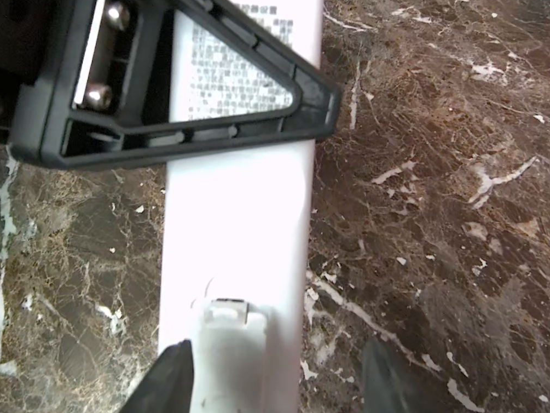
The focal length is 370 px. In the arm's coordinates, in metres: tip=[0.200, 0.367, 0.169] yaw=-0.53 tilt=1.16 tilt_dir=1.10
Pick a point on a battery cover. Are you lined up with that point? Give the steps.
Battery cover: at (232, 360)
Where the gripper would land if lowered vertically: (282, 385)
Offset right in the image: about -0.015 m
Offset up in the image: about 0.005 m
Image right, in the arm's axes = (cos(yaw), sin(yaw)) = (cos(-0.53), sin(-0.53)) = (0.863, -0.506)
Image up, in the arm's axes = (-sin(yaw), cos(yaw)) = (0.506, 0.863)
Move = offset right * image right + offset up * image up = -0.015 * (0.863, -0.506) + 0.005 * (0.506, 0.863) = (-0.010, 0.012) m
Target = tip + move = (0.200, 0.367) + (-0.010, 0.012) = (0.190, 0.379) m
Distance to move = sqrt((-0.010)^2 + 0.012^2) = 0.016 m
Lined up (within 0.02 m)? 0.016 < 0.02, so yes
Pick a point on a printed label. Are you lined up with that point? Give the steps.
Printed label: at (237, 63)
Where the gripper would land if lowered vertically: (282, 385)
Offset right in the image: about -0.006 m
Offset up in the image: about 0.074 m
Image right, in the arm's axes = (cos(yaw), sin(yaw)) = (cos(-0.53), sin(-0.53)) = (0.863, -0.506)
Image up, in the arm's axes = (-sin(yaw), cos(yaw)) = (0.506, 0.863)
Move = offset right * image right + offset up * image up = -0.006 * (0.863, -0.506) + 0.074 * (0.506, 0.863) = (0.032, 0.067) m
Target = tip + move = (0.200, 0.367) + (0.032, 0.067) = (0.232, 0.434) m
Distance to move = sqrt(0.032^2 + 0.067^2) = 0.074 m
Lined up (within 0.02 m)? 0.074 >= 0.02, so no
